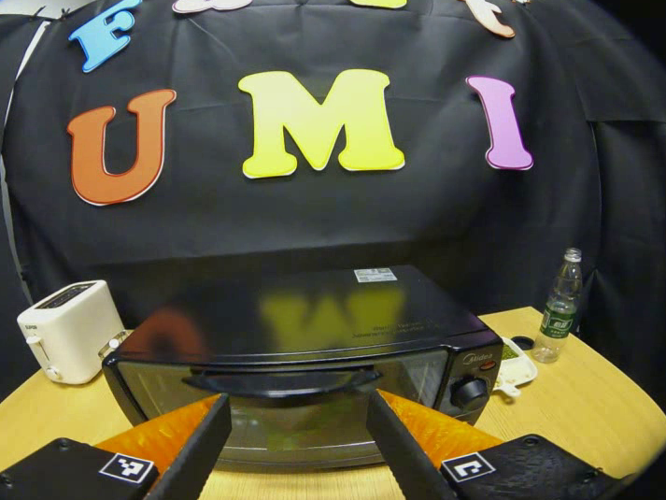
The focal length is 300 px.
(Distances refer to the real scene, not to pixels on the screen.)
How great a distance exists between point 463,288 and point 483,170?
0.340 m

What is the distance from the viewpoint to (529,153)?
67.0cm

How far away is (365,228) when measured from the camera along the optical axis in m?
0.644

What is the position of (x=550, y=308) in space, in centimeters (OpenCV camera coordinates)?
(37.6, 10.2, 40.0)

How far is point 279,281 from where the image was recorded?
1.253 feet

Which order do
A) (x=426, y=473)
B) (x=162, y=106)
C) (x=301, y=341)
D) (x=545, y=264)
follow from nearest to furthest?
(x=426, y=473) → (x=301, y=341) → (x=162, y=106) → (x=545, y=264)

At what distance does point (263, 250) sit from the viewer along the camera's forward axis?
0.620 m

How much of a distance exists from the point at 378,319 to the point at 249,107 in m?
0.580

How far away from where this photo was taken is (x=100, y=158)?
1.738 feet

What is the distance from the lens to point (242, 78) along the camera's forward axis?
1.838 ft

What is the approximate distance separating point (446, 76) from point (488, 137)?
211 millimetres

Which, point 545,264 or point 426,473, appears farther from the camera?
point 545,264

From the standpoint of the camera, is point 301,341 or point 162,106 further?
point 162,106

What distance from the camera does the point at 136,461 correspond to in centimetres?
5.3

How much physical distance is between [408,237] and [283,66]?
54.2 centimetres

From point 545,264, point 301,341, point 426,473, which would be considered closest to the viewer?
point 426,473

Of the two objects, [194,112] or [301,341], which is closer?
[301,341]

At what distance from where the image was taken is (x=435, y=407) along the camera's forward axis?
0.215 meters

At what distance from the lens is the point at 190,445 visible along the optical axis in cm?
7.7

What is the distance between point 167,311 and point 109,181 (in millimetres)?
500

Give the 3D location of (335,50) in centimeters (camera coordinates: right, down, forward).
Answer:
(2.4, -56.1, 57.8)

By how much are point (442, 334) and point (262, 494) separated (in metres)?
0.276

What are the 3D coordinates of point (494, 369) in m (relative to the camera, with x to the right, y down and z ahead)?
(0.143, 0.112, 0.210)
